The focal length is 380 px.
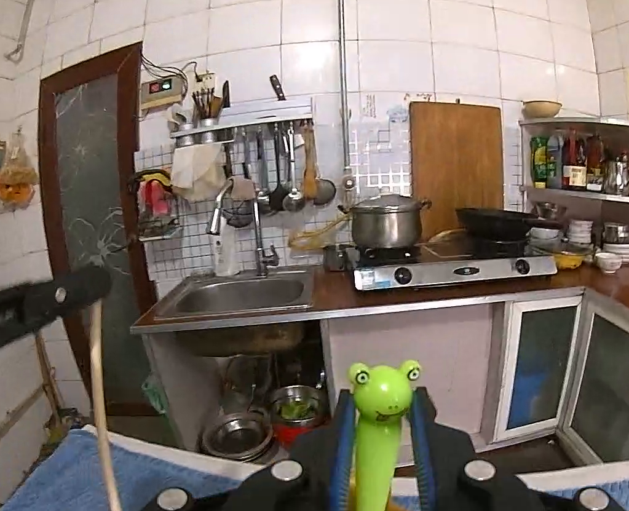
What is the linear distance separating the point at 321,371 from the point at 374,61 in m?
1.326

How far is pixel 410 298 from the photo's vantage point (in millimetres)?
1086

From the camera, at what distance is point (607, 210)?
4.851ft

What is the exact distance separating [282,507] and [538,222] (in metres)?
1.326

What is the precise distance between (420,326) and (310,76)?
110.0 cm

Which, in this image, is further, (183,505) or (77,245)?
(77,245)

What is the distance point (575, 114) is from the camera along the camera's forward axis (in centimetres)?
147.6

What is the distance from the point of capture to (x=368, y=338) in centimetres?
113.4

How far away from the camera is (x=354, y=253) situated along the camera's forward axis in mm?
1349

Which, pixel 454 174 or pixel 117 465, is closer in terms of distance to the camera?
pixel 117 465

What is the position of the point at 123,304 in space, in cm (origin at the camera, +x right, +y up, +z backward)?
(-96.7, -21.4, -171.6)

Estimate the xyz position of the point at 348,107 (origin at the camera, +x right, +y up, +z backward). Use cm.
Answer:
(12.4, 62.3, -150.2)

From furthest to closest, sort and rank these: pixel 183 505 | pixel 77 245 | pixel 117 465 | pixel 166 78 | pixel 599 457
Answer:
pixel 77 245
pixel 166 78
pixel 599 457
pixel 117 465
pixel 183 505

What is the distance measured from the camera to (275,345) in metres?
1.187

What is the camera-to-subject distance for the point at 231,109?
1.490 metres

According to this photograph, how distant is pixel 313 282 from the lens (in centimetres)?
136.6

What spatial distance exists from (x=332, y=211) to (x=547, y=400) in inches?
45.34

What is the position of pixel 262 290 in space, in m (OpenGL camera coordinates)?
(-0.185, -0.121, -1.337)

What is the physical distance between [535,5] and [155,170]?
1.938 metres

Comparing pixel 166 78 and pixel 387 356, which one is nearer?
pixel 387 356

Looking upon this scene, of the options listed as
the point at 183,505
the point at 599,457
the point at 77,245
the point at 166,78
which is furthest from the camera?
the point at 77,245

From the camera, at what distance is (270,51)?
146.1 cm

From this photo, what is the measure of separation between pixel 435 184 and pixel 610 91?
1113 mm
